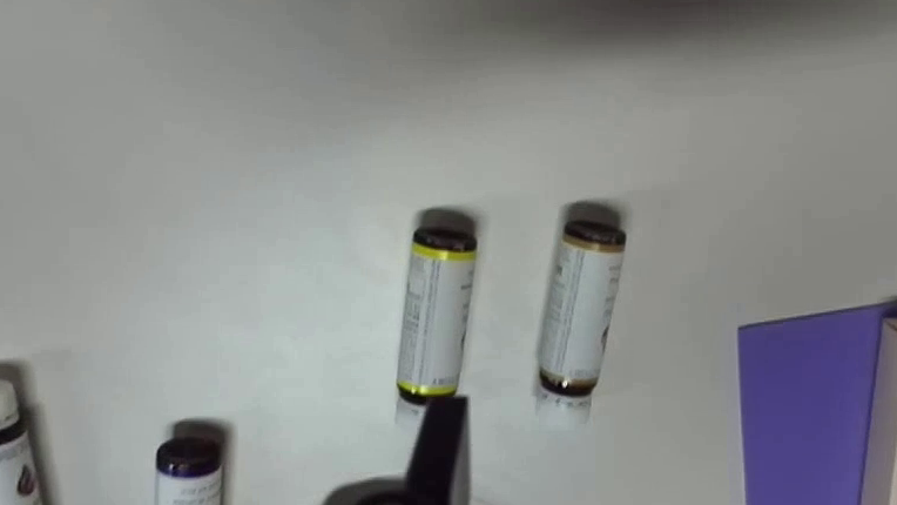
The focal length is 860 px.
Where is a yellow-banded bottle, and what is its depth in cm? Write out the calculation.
Pixel: (437, 312)
Endpoints: (403, 321), (465, 328)
Span in the image = √((465 - 403)² + (328 - 321)²) = 62 px
Physical span ≈ 2.3 cm
Depth = focal length × physical span / span in the image = 860 × 2.3 / 62 = 31.9 cm
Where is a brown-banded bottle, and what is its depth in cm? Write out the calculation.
Pixel: (582, 307)
Endpoints: (556, 423), (597, 222)
Span in the image = √((597 - 556)² + (423 - 222)²) = 205 px
Physical span ≈ 8.5 cm
Depth = focal length × physical span / span in the image = 860 × 8.5 / 205 = 35.7 cm
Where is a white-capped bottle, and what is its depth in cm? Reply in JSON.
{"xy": [8, 497], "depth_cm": 32.2}
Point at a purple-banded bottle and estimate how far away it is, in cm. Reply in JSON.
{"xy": [187, 491], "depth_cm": 33.3}
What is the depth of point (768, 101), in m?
0.324
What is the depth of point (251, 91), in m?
0.305
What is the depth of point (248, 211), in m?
0.319
